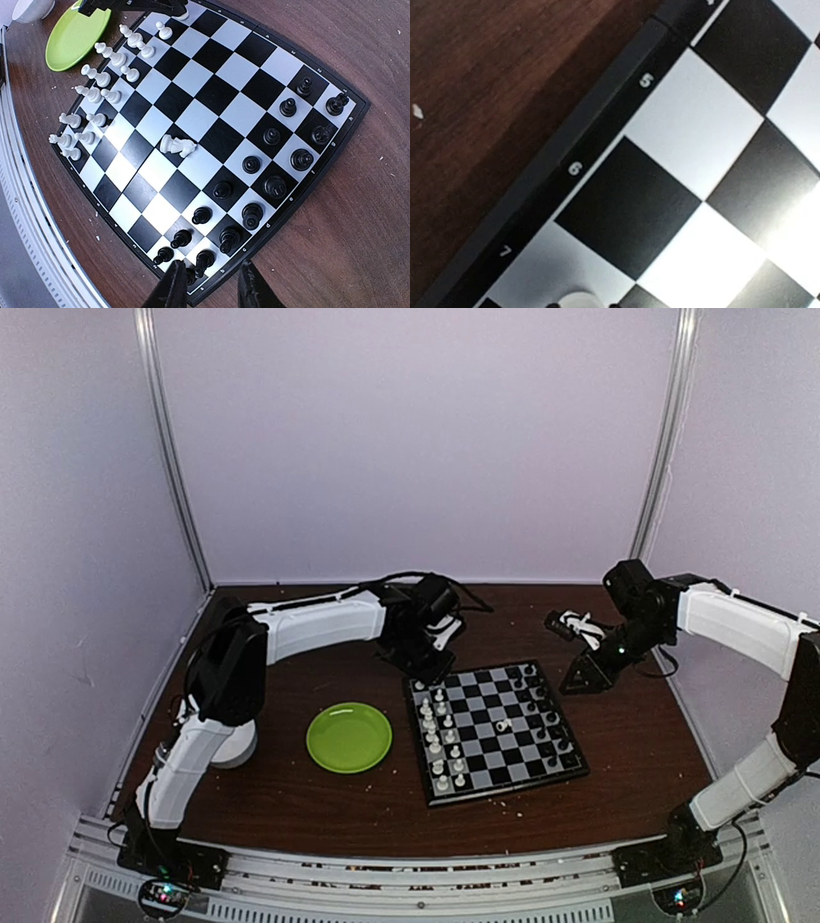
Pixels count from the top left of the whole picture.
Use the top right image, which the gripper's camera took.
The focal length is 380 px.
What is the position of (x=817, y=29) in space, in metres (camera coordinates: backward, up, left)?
(-0.115, 0.041, -0.070)

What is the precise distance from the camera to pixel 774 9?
0.112 metres

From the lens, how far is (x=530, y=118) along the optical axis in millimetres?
119

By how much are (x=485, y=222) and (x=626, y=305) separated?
49 mm

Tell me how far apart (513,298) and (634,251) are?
3.9 cm

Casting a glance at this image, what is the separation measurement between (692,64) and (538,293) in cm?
8.1

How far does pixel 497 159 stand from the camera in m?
0.119

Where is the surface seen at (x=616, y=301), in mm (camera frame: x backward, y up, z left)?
(-112, -45, -1)

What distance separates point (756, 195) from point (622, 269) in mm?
47

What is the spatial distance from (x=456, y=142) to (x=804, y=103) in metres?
0.114

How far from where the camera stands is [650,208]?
0.111 meters

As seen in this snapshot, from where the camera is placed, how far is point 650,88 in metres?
0.108

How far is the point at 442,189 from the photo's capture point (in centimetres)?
11.7

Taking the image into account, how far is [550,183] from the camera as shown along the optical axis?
0.106 meters

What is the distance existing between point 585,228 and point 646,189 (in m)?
0.020

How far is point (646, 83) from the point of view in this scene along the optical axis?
107 mm

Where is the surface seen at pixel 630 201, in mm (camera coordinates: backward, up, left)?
(-110, -14, -4)

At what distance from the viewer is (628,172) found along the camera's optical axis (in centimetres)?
10.9
